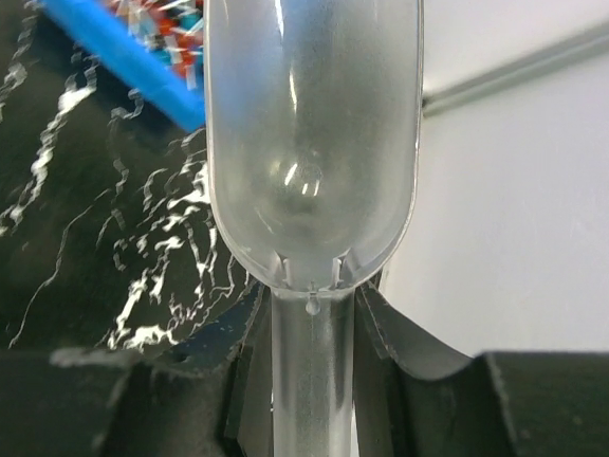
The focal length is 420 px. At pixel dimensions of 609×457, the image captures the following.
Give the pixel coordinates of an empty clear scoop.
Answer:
(312, 127)

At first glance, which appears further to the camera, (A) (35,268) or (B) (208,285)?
(B) (208,285)

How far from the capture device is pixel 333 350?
11.3cm

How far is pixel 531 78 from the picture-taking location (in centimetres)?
55.7

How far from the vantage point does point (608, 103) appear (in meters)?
0.459

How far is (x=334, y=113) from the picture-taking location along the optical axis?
0.111 m

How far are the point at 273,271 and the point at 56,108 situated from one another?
0.966 ft

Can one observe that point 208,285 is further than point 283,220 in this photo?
Yes

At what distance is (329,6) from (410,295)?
0.467 m

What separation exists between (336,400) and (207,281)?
0.928ft

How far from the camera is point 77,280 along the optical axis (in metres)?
0.313

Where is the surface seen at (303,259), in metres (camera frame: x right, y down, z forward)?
(0.000, 0.008, 0.111)

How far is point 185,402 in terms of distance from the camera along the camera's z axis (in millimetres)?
47

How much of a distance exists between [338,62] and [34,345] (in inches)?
11.67

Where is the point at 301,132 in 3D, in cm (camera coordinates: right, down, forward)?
(-0.1, -2.6, 11.1)

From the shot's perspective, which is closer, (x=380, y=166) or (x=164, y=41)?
(x=380, y=166)

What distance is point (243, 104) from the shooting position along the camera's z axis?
112 mm

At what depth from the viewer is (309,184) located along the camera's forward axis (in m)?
0.112
